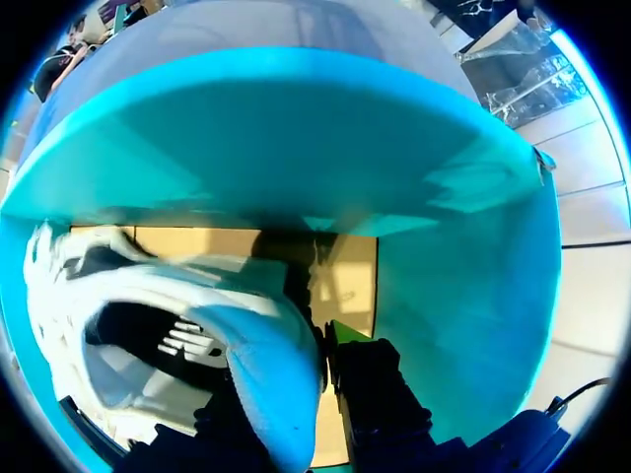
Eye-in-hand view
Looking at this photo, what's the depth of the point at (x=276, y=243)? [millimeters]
152 mm.
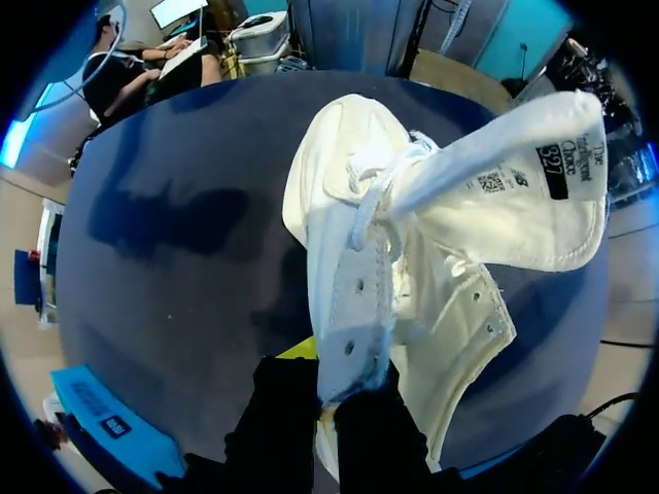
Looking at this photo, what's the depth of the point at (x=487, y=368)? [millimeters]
193 mm.
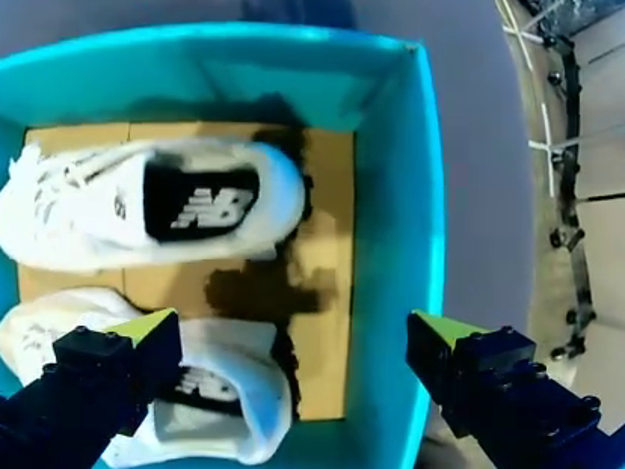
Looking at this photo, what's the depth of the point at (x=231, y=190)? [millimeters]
228 mm.
